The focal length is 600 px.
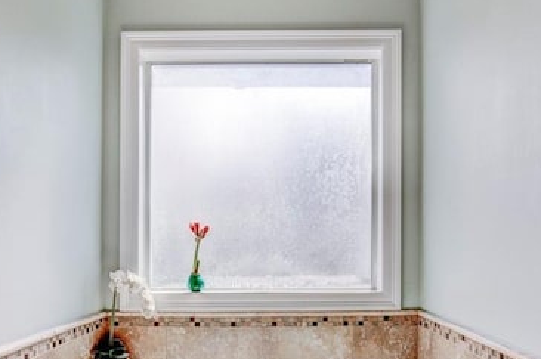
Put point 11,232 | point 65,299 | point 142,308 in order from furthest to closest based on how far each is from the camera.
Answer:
point 142,308
point 65,299
point 11,232

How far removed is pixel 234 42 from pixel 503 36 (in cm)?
115

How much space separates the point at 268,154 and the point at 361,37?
61 cm

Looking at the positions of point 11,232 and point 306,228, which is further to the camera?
point 306,228

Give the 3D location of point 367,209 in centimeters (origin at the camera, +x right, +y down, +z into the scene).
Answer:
(41, 13, 257)

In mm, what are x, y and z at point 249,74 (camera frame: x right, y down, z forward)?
(-96, -453, 2626)

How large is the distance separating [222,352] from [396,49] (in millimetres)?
1437

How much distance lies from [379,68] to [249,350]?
4.26 ft

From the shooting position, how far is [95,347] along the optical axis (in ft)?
7.54

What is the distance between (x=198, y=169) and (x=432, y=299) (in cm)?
109

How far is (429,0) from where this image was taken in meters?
2.42

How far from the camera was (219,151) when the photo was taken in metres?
2.59

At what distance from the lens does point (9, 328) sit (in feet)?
5.20

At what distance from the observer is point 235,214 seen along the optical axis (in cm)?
256

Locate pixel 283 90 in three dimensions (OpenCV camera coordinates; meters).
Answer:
(0.05, -0.38, 2.62)

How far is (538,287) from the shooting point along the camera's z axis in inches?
57.1

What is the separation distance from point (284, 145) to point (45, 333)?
1.26 meters

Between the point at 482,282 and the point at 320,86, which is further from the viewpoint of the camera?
the point at 320,86

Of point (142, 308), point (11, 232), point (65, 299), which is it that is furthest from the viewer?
point (142, 308)

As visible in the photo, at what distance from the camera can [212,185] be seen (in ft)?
8.44

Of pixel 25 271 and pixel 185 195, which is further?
pixel 185 195

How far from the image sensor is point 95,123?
238 cm

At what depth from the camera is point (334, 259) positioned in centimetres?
256
